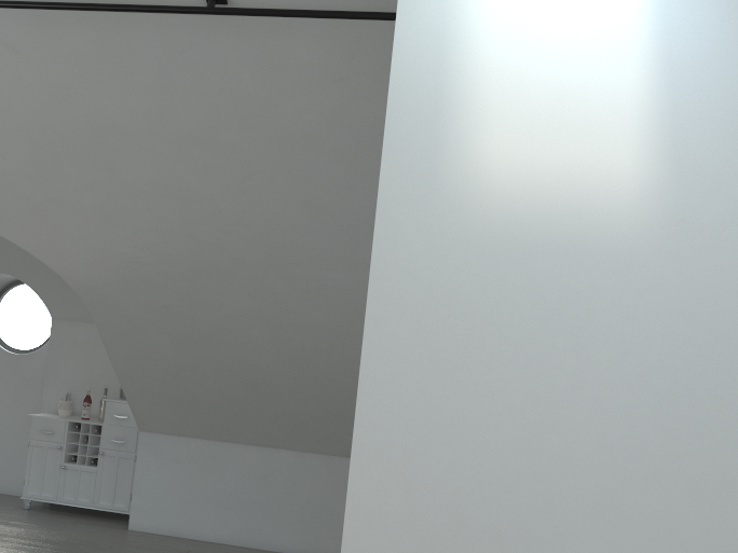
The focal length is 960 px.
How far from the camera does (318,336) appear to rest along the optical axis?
7203mm

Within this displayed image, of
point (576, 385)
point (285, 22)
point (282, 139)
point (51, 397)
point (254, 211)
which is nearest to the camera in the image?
point (576, 385)

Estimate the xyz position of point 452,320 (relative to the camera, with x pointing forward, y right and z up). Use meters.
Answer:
(3.35, 0.29, -0.15)

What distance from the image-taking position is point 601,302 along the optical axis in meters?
3.29

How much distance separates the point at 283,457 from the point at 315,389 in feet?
3.63

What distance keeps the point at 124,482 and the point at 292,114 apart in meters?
4.75

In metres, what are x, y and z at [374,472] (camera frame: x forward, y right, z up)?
(3.33, 0.02, -0.69)

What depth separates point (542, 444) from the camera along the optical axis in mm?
3268

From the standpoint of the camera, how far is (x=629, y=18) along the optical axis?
3.38 metres

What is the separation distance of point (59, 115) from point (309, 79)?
1.69 m

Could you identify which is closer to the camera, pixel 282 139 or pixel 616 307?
pixel 616 307

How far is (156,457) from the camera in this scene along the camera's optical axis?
867cm

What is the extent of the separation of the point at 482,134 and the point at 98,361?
7.09m

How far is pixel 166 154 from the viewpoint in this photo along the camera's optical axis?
605cm

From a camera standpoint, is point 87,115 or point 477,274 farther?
point 87,115

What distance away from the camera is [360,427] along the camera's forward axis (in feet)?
11.0

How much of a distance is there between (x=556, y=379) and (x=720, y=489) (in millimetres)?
624

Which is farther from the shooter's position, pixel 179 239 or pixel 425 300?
pixel 179 239

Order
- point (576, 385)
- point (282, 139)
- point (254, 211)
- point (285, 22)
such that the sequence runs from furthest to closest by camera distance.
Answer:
point (254, 211) > point (282, 139) > point (285, 22) > point (576, 385)

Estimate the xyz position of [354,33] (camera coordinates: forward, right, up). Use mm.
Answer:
(5170, -81, 1301)

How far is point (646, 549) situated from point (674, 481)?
0.79 ft

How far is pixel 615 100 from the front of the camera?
3360 mm

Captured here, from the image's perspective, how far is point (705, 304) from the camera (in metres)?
3.25
